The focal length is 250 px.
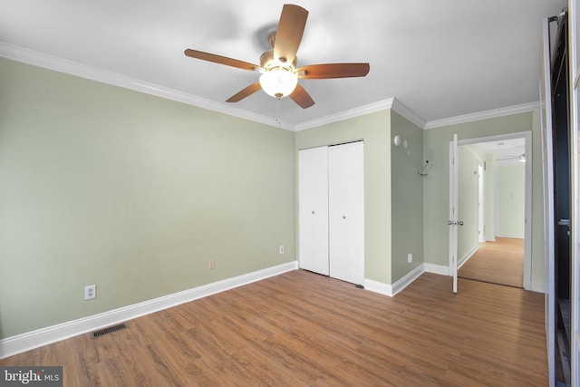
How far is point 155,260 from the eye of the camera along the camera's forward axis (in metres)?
2.67

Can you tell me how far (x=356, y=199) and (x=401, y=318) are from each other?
1518 millimetres

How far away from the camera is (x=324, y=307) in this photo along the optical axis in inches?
109

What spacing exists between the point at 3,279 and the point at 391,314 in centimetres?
343

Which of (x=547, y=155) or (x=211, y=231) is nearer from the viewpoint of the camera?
(x=547, y=155)

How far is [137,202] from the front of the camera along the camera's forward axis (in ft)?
8.39

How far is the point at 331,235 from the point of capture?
3.73 m

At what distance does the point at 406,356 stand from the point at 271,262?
2220mm

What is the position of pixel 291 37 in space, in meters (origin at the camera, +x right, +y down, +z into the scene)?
(0.01, -0.91, 1.44)

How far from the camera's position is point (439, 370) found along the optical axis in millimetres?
1793

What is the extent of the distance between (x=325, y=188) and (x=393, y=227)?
3.75 feet

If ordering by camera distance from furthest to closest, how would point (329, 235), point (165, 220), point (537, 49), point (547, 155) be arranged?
point (329, 235) > point (165, 220) > point (537, 49) > point (547, 155)

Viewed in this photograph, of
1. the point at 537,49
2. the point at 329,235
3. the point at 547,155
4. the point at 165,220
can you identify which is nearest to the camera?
the point at 547,155

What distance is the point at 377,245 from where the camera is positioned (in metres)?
3.21

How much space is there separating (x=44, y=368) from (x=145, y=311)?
825mm

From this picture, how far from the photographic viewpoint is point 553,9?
1.53 m

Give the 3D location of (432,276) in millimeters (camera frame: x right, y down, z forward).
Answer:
(2181, 1274, 3756)

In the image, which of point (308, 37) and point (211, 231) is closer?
point (308, 37)

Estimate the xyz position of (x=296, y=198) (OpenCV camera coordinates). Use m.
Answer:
(0.12, 0.08, 4.18)

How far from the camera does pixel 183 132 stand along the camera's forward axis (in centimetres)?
290

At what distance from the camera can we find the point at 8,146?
76.5 inches

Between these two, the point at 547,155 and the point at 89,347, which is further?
the point at 89,347

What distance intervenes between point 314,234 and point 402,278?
4.57ft
